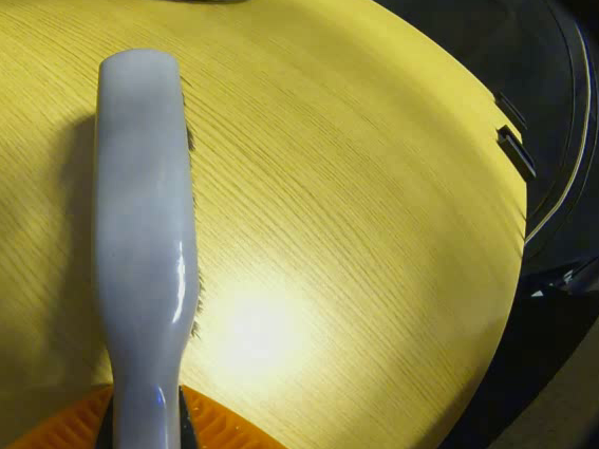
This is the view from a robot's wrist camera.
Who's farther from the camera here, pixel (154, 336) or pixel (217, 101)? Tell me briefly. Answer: Pixel (217, 101) is the farther one.
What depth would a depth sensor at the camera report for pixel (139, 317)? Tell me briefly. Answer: About 89 mm.
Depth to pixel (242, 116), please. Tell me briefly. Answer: Looks like 210 mm.
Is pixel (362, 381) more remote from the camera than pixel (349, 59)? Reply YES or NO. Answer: NO.
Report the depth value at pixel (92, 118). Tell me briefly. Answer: Estimated at 156 mm.
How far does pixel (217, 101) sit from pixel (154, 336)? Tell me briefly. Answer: Just about 174 mm.
